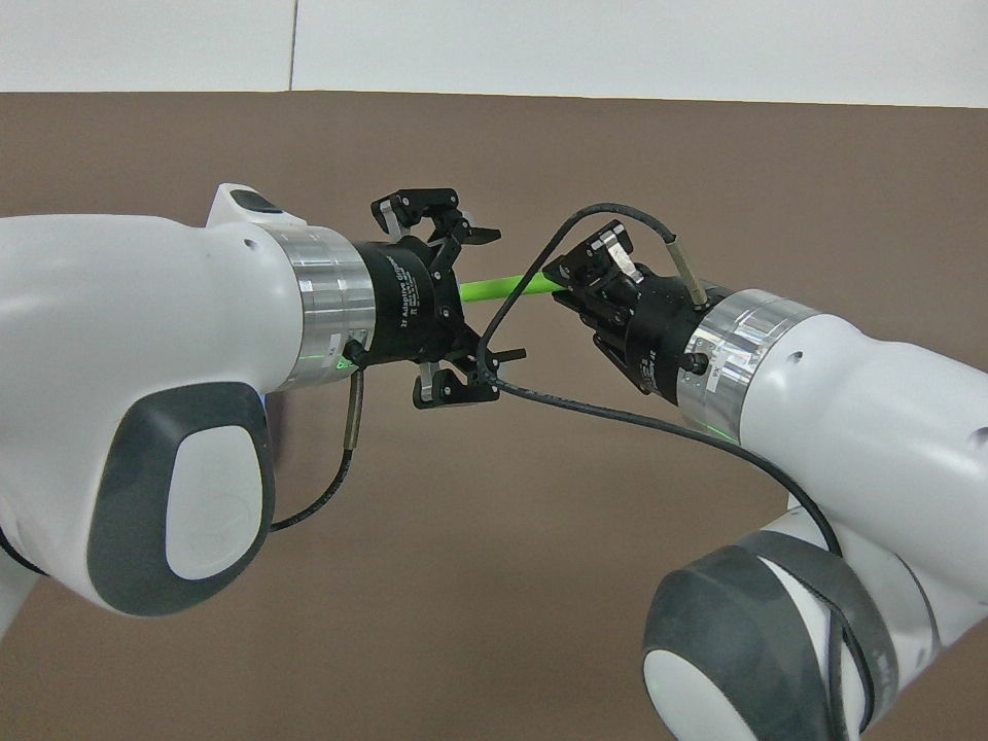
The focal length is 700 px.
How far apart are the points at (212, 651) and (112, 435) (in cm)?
66.0
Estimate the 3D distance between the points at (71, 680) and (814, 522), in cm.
90.2
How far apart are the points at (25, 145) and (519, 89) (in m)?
0.653
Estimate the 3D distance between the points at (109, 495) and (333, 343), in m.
0.122
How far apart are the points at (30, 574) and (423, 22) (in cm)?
81.6
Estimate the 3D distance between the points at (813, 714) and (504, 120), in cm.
82.4
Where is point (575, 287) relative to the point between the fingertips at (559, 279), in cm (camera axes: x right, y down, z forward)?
1.3, 1.3, -5.3
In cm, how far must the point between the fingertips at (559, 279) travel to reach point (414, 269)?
13.9
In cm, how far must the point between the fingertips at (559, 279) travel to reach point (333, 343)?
21.0
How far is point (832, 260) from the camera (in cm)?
90.4
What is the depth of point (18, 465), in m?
0.272
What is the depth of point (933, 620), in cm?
32.5
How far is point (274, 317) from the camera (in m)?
0.335
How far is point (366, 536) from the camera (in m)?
0.850
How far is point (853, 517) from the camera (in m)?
0.309
